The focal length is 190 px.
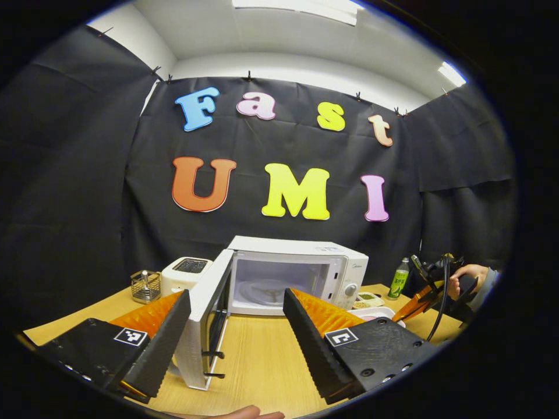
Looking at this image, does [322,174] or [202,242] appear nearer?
[202,242]

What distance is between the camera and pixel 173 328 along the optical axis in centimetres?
7.8

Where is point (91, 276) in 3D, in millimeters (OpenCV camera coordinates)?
(-794, 339, 436)

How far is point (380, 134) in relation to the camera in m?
1.012

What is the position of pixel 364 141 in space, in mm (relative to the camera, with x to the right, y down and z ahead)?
(531, -458, 975)

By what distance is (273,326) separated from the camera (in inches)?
16.42

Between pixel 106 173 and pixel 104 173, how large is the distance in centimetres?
1.5

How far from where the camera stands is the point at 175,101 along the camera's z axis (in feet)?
2.605

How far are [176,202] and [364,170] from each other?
3.326 ft

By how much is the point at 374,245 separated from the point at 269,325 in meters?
0.748

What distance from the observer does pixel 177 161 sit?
0.781 m

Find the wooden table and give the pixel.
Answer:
(263, 360)

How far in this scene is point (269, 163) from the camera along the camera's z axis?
35.02 inches

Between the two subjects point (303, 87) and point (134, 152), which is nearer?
point (134, 152)

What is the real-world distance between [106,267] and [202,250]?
0.504 m

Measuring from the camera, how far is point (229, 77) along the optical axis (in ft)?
2.902

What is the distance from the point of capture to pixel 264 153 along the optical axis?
0.888m

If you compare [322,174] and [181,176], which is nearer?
[181,176]
